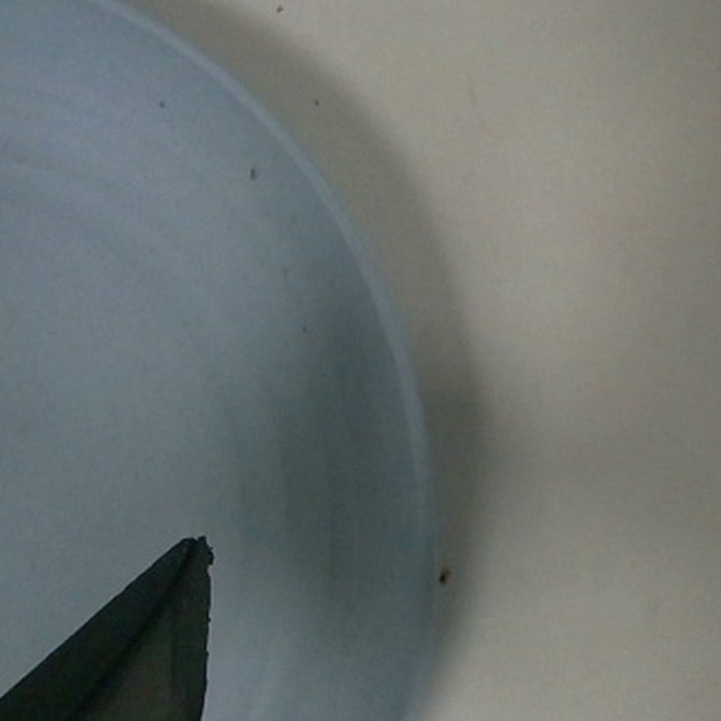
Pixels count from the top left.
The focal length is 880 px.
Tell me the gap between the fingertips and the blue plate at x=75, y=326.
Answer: 11.4 cm.
